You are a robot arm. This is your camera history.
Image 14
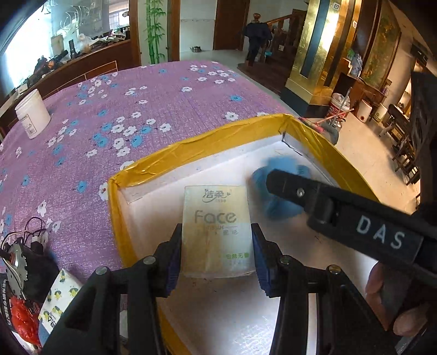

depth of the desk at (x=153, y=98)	0.28 m
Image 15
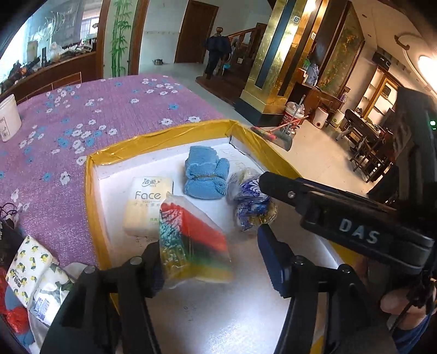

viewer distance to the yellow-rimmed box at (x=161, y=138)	0.21 m
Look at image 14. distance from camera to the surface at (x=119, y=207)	0.12 m
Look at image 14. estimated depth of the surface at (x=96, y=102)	0.28 m
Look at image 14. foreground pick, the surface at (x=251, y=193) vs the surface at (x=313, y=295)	the surface at (x=313, y=295)
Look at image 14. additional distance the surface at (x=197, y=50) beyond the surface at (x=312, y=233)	3.10 m
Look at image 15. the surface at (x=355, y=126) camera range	2.31 m
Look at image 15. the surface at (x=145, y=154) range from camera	0.20 m
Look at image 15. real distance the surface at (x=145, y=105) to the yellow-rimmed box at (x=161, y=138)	0.20 m
